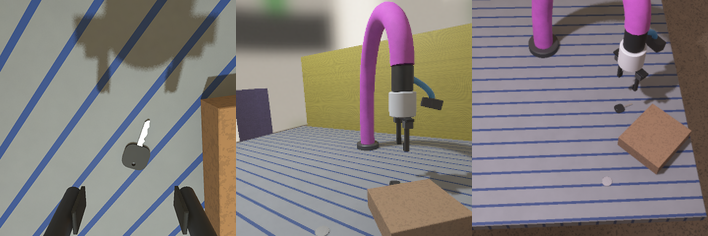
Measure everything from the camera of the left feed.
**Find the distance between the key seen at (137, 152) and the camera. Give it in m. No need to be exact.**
0.19 m

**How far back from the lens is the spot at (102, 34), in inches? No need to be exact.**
7 in

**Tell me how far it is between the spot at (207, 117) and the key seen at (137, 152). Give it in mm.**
74 mm

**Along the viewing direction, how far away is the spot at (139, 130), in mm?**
191 mm

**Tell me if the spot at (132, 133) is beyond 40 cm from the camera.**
no

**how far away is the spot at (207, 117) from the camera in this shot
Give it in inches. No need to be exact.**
7 in

